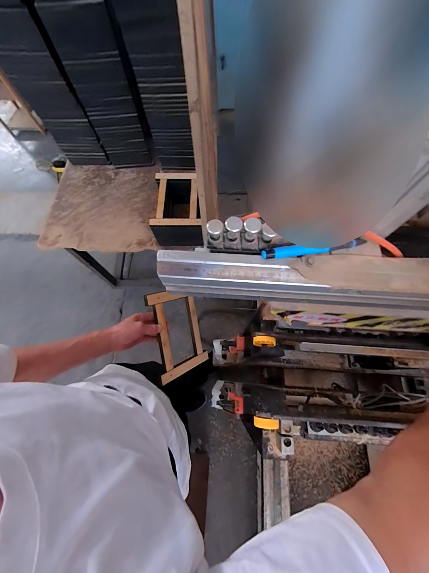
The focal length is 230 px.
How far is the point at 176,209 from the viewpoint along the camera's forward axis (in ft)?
3.361

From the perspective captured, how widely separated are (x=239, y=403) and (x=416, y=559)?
25.75 inches

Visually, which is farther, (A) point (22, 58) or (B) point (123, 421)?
(A) point (22, 58)

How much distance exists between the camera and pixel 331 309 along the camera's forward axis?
366mm

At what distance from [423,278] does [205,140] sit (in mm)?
473

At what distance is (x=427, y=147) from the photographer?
168mm

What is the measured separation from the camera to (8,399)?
0.735 ft

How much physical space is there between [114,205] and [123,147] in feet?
0.934

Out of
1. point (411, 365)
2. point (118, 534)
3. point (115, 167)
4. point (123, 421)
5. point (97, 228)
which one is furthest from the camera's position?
point (115, 167)

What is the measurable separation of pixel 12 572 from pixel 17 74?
4.427 ft

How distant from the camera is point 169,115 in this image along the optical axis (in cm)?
90.0

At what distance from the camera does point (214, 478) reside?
120.7cm

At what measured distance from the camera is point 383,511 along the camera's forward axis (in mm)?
210

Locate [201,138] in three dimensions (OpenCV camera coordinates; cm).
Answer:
(-2.7, -32.1, 49.1)

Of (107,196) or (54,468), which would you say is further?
(107,196)

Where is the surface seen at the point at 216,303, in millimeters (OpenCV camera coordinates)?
(13, 118, 1590)

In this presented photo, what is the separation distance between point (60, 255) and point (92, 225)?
1.292 m

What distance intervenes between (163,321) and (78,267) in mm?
1689

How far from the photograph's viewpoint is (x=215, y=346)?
3.460 feet

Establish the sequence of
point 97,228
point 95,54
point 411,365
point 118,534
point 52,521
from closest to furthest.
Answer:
point 52,521
point 118,534
point 411,365
point 95,54
point 97,228

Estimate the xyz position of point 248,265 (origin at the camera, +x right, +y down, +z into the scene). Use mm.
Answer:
(41, -25, 270)

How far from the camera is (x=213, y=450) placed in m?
1.284

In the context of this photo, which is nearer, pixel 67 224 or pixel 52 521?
pixel 52 521
